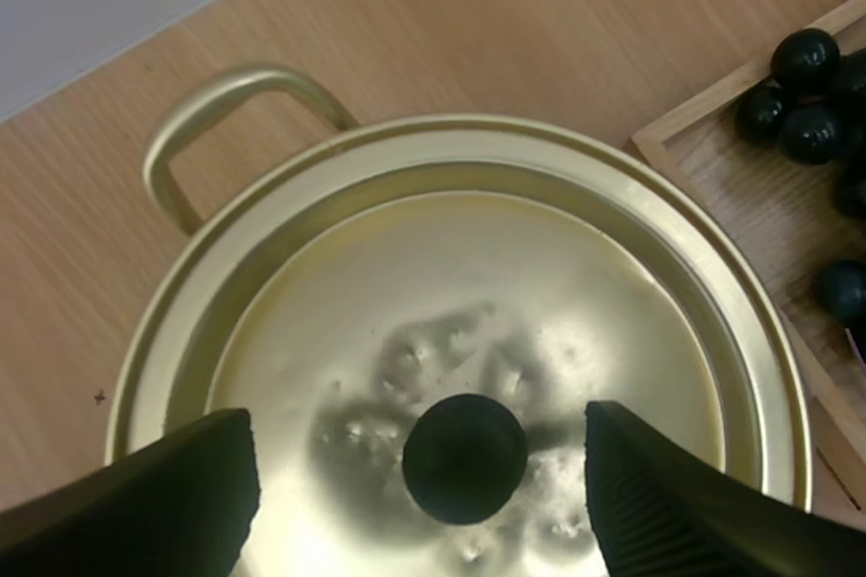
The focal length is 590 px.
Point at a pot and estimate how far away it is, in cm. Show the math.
Position in the image: (420, 261)
Endpoints: (126, 361), (794, 361)
Apparent size = 794 - 126 = 668 px
Actual size ≈ 16.7 cm
Depth = focal length · actual size / apparent size = 590 · 16.7 / 668 = 14.8 cm
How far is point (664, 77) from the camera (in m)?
0.24
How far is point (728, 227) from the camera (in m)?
0.22
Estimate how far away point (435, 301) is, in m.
0.15
